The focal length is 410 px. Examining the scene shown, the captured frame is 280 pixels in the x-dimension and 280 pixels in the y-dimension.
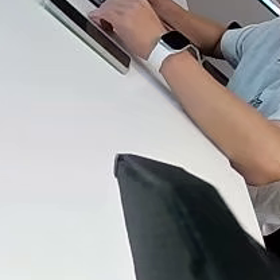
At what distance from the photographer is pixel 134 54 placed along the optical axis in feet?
2.028

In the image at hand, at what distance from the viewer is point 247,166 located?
0.599 metres

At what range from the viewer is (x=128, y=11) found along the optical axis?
612 millimetres

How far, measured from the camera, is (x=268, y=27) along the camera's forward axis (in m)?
0.951

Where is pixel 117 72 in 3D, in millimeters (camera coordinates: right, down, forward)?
(-29, -87, 534)

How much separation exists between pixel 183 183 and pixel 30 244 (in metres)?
0.168

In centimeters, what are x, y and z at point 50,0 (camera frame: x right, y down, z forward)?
(-11.1, -17.7, 50.8)

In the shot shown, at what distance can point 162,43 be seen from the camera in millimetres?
607

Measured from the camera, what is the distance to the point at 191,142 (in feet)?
1.760

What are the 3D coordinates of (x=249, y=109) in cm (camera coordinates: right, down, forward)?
(14.2, -4.1, 61.2)

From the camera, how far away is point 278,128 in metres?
0.629

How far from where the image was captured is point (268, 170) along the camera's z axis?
1.989 feet

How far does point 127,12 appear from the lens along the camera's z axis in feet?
2.003
